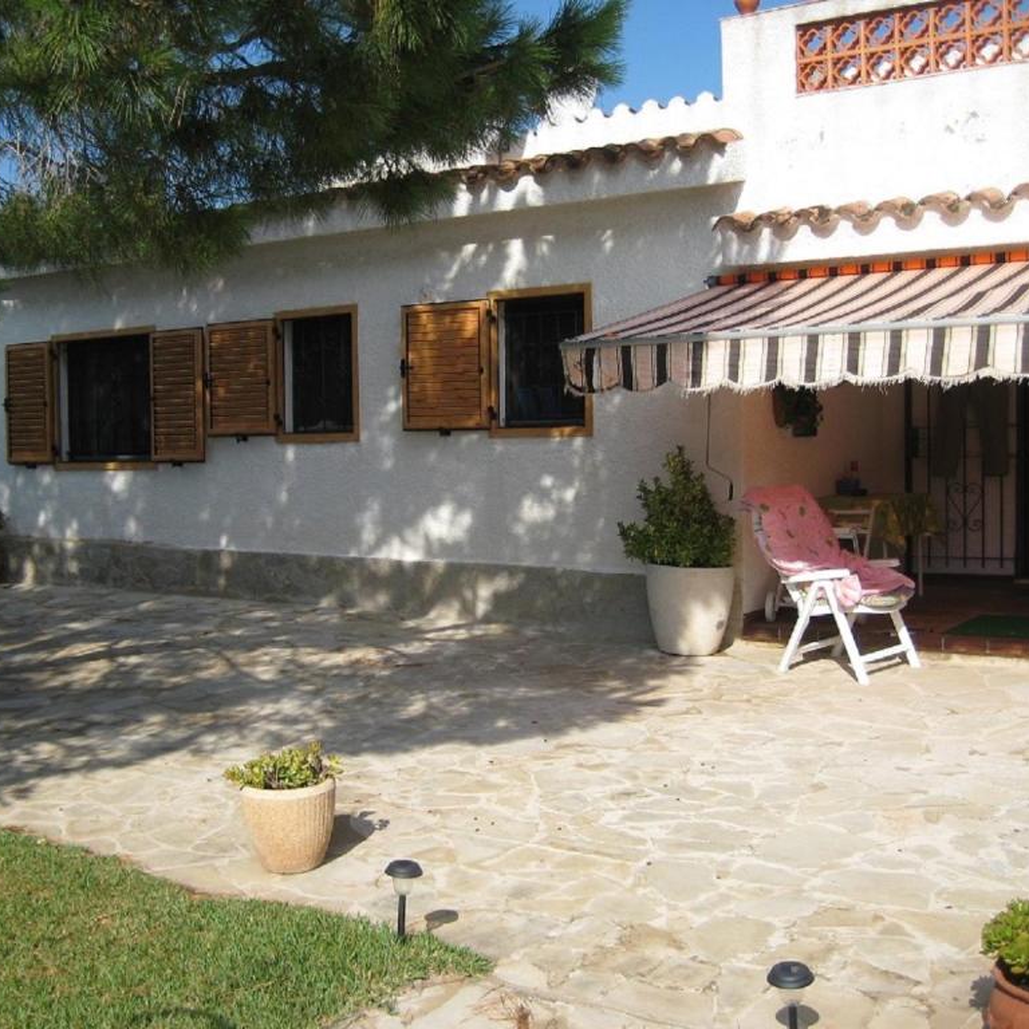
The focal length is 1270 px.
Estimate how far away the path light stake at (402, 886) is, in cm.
519.1
